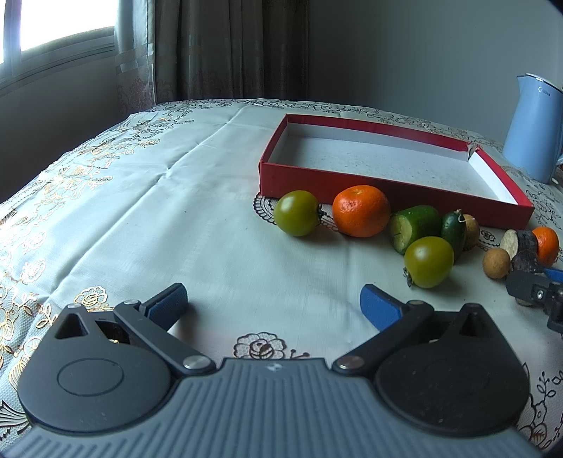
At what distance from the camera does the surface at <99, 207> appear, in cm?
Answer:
22.8 centimeters
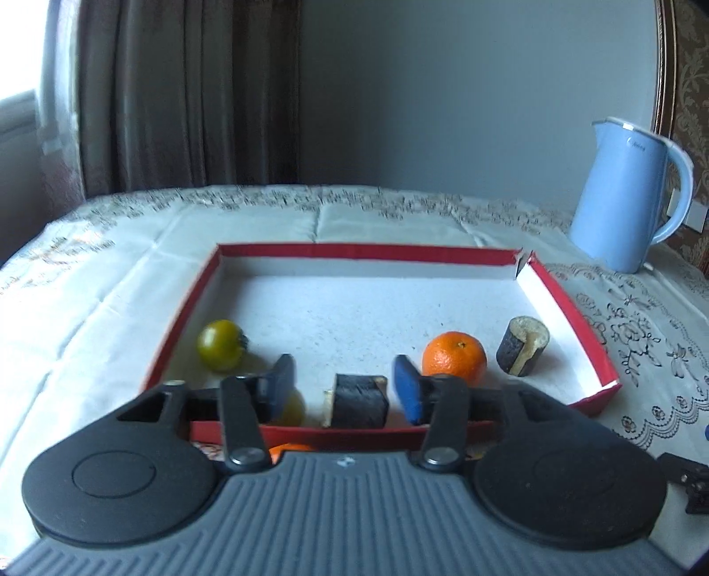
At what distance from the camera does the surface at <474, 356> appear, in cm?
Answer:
19.3 centimeters
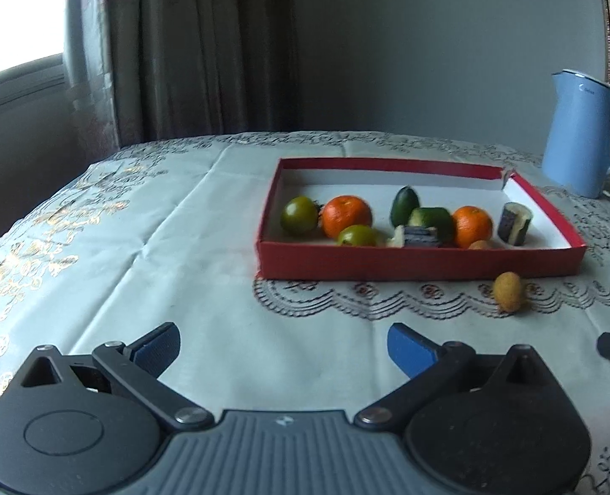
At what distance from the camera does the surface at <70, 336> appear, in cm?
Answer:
17.8 centimeters
